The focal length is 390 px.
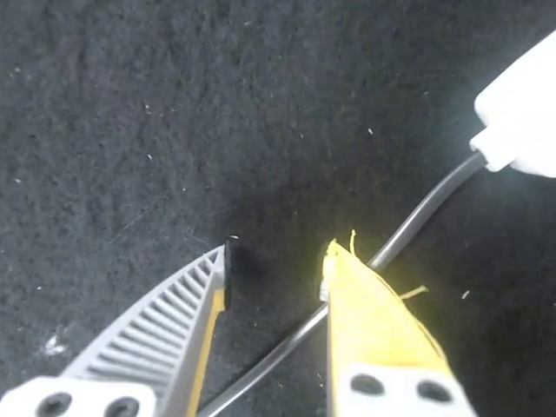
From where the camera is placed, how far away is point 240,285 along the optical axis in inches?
5.05

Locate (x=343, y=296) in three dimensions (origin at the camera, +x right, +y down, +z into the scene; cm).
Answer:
(1.9, 2.3, 9.8)

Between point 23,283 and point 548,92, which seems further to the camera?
point 23,283

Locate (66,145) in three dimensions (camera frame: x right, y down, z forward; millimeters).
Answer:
(-61, -17, 121)

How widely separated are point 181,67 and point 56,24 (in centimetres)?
3.8

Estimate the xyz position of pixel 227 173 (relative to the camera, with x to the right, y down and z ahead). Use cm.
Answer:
(-1.3, -0.9, 12.3)

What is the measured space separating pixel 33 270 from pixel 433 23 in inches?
5.70

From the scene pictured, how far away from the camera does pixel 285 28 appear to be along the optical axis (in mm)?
116

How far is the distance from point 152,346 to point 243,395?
0.210 feet

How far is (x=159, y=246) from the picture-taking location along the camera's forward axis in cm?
12.6

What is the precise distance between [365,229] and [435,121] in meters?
0.039

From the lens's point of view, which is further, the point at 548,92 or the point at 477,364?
the point at 477,364

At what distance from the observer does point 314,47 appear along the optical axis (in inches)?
4.62

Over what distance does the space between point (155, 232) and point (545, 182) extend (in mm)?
123

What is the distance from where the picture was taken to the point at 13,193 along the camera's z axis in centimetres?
12.3

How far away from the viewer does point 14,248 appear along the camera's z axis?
125mm

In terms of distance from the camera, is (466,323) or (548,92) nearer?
(548,92)

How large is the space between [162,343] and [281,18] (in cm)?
9.3

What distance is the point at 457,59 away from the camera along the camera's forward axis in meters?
0.118

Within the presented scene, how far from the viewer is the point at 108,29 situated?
116 millimetres

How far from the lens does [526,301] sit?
0.129 m
